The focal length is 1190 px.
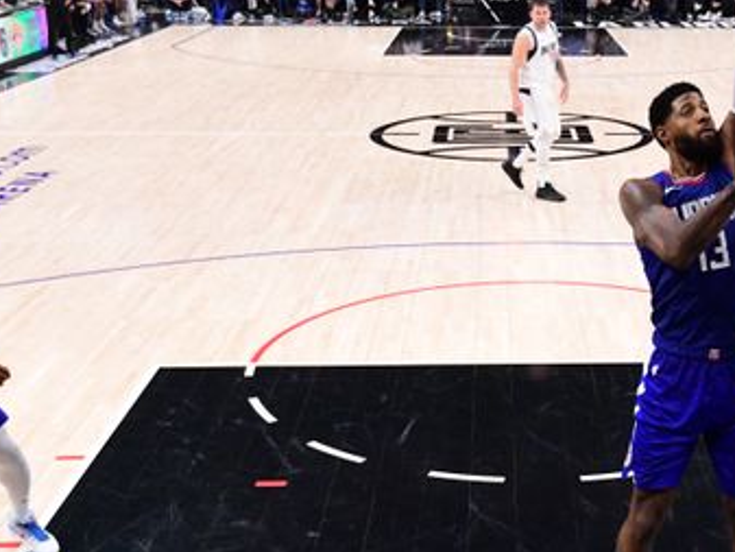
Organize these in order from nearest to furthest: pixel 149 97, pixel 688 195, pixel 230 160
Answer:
pixel 688 195 → pixel 230 160 → pixel 149 97

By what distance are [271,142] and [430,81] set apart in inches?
176

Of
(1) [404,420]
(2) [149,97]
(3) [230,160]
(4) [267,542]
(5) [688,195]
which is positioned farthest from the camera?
(2) [149,97]

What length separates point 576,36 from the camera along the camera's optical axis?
73.0ft

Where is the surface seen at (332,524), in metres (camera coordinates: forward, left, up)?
(5.16, 0.15, -1.07)

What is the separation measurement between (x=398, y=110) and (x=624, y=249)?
657cm

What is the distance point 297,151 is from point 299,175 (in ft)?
3.60

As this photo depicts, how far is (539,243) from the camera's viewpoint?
9178 millimetres

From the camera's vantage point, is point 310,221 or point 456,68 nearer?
point 310,221

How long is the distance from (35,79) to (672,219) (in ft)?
51.7

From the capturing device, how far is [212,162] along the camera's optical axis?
40.8 feet

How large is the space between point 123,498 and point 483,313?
9.68 ft

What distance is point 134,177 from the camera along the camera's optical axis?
11.9 m

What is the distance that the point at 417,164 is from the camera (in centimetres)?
1202

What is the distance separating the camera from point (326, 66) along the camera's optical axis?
18.9 m

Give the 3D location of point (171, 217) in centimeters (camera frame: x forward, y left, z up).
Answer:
(1041, 161, 48)

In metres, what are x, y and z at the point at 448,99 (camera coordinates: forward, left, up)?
(15.61, -1.06, 2.29)

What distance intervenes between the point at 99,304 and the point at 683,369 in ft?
18.0

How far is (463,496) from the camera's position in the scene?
5.31 m

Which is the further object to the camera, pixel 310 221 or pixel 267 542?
pixel 310 221

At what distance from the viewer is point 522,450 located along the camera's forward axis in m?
5.72

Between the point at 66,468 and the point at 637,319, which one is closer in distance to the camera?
the point at 66,468

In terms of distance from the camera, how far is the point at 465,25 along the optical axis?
78.5 ft
